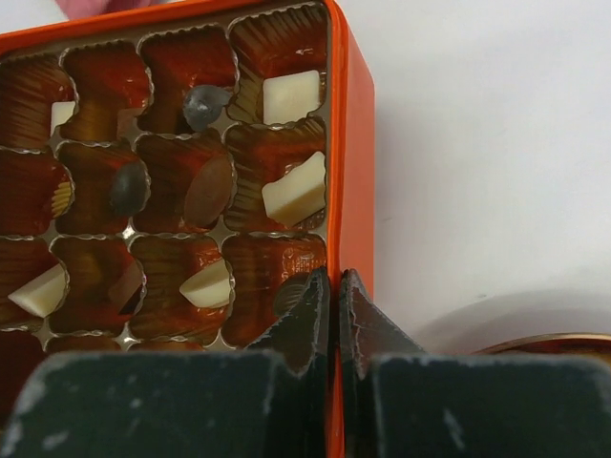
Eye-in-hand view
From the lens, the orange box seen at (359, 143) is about 16.2 centimeters away.
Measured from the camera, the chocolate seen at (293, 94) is 17.6 centimeters away.
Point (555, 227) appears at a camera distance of 23.3 centimeters.
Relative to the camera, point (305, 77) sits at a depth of 17.5 centimeters.
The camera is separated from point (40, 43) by 19.4 centimeters.
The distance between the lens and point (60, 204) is 21.0 centimeters.
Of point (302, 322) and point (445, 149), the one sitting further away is point (445, 149).
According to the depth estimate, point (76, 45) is 18.9 centimeters from the camera.
